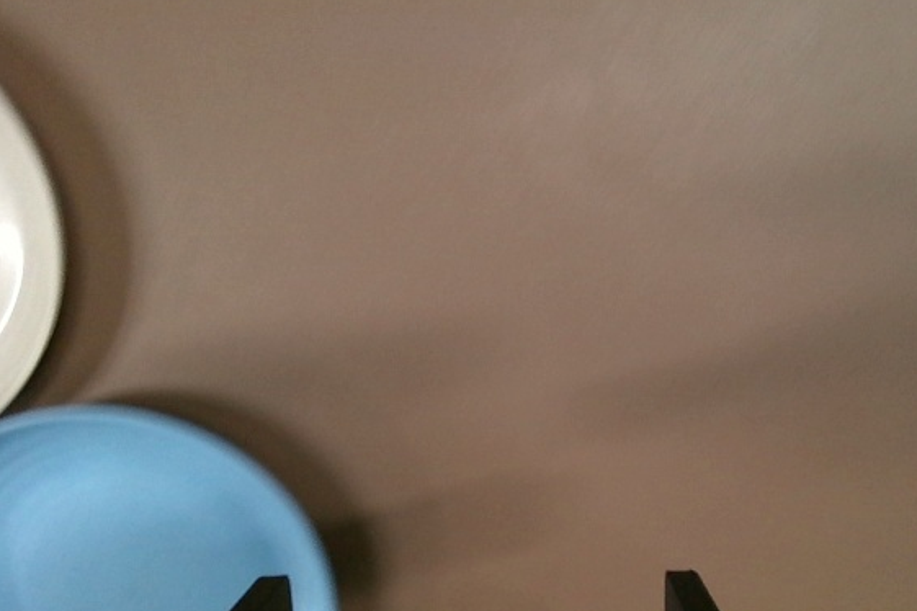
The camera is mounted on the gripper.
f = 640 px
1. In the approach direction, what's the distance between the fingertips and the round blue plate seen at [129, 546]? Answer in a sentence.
To be level with the round blue plate seen at [129, 546], the gripper must still advance 12.0cm.
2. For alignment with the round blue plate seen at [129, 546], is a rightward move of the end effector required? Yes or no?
no
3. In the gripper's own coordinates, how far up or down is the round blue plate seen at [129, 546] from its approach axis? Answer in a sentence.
The up/down offset of the round blue plate seen at [129, 546] from the tool axis, in the gripper's own frame, is 4.4cm down.
